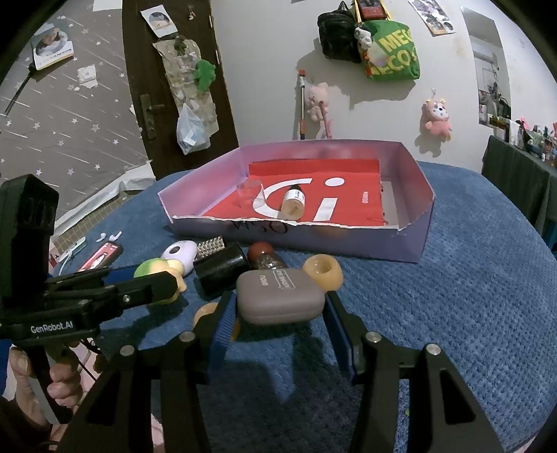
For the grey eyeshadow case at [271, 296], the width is 1.8 in.
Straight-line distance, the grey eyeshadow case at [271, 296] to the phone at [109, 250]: 13.3 in.
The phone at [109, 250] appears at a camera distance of 11.1 in.
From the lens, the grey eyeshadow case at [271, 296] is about 4.2 in away.
